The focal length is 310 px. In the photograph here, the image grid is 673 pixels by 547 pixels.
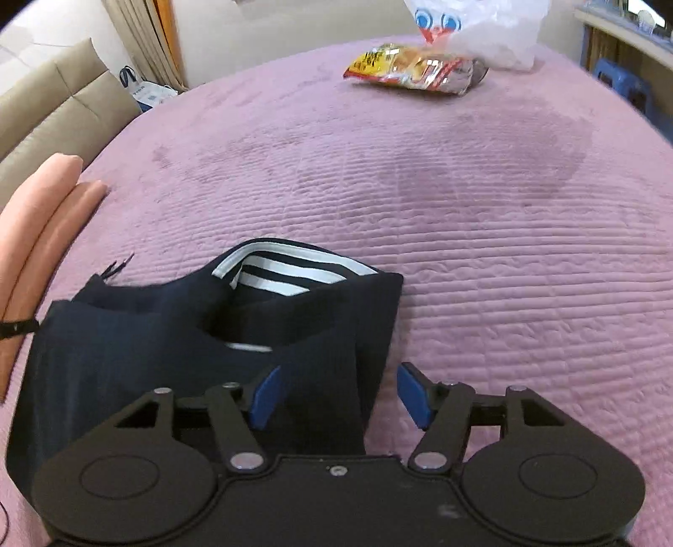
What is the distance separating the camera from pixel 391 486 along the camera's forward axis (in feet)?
0.16

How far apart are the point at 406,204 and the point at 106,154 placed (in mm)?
1311

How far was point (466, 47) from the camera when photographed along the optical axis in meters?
0.48

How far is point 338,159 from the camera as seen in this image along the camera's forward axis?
0.39 m

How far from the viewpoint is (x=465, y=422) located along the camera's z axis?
0.07m

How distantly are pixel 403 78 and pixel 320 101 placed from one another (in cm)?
17.5

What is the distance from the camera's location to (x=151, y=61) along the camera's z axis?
128.9 cm

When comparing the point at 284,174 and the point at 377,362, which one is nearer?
the point at 377,362

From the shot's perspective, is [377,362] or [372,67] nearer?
[377,362]

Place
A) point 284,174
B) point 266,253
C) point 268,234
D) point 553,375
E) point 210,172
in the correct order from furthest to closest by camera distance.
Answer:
point 210,172 > point 284,174 > point 268,234 > point 266,253 > point 553,375

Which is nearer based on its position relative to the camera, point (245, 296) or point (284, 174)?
point (245, 296)

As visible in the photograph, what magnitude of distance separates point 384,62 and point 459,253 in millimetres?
457

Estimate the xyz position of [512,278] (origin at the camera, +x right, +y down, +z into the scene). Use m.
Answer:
(0.145, -0.012, 0.232)

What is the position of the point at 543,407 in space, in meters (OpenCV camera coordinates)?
(0.057, 0.032, 0.069)

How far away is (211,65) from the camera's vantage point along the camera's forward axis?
145.3 centimetres

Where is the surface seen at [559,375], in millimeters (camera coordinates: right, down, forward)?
(160, 60, 178)

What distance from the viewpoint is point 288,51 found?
1.38 meters

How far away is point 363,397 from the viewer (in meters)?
0.20

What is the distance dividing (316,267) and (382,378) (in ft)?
0.36

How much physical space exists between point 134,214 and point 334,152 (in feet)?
1.29

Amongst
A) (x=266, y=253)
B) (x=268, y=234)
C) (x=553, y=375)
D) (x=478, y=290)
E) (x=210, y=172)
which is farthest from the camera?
(x=210, y=172)

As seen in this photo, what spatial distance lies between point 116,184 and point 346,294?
2.559 feet

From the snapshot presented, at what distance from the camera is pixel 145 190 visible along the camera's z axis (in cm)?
53.2
